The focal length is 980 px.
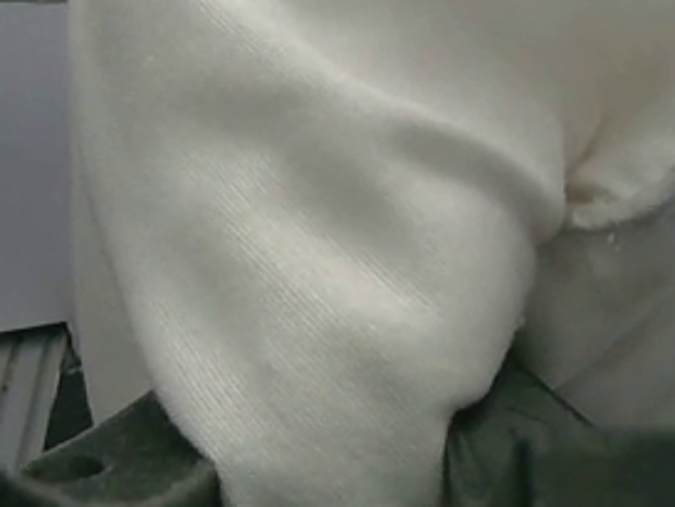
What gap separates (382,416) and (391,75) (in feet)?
0.109

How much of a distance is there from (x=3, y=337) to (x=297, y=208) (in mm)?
924

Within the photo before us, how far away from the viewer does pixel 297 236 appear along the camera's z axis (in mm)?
91

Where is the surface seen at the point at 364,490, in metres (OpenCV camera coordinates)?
(0.002, 0.020, 0.084)

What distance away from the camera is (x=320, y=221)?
9.1 centimetres

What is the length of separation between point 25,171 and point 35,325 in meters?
0.161

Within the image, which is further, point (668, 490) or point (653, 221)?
point (653, 221)

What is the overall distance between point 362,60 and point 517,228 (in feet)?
0.074

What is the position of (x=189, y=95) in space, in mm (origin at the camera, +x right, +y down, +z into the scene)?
(-14, -16, 96)

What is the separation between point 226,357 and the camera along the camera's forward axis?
9.0 centimetres

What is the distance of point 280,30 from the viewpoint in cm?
9.4

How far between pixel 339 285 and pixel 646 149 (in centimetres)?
3.7

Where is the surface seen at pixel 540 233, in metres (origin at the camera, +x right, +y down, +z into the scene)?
(0.020, -0.002, 0.096)

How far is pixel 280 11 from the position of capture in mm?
95

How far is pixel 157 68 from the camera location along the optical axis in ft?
0.319

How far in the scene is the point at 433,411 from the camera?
0.282ft

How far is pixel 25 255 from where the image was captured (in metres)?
0.916

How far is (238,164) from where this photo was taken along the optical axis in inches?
3.70
